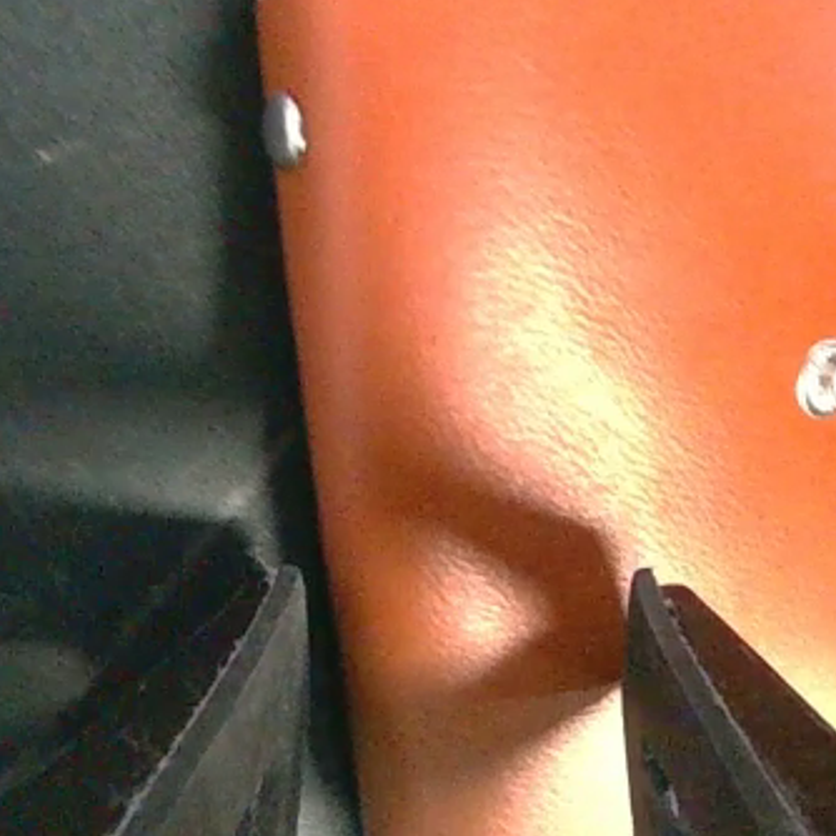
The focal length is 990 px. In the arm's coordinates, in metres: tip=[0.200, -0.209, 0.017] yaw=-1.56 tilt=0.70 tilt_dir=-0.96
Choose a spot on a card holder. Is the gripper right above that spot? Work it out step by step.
Card holder: at (609, 289)
Where the gripper would land: (466, 632)
Error right in the picture ≈ 0.010 m
Error up in the picture ≈ 0.034 m
Picture right, in the arm's axes = (cos(yaw), sin(yaw)) = (cos(-1.56), sin(-1.56)) = (0.011, -1.000)
Picture up, in the arm's axes = (-sin(yaw), cos(yaw)) = (1.000, 0.011)
Move = error right × picture right + error up × picture up = 0.010 × (0.011, -1.000) + 0.034 × (1.000, 0.011) = (0.034, -0.010) m
Goal = tip + move = (0.200, -0.209) + (0.034, -0.010) = (0.234, -0.219) m
Distance to move = √(0.034² + (-0.010)²) = 0.035 m
Lined up (within 0.02 m)? 0.035 ≥ 0.02, so no
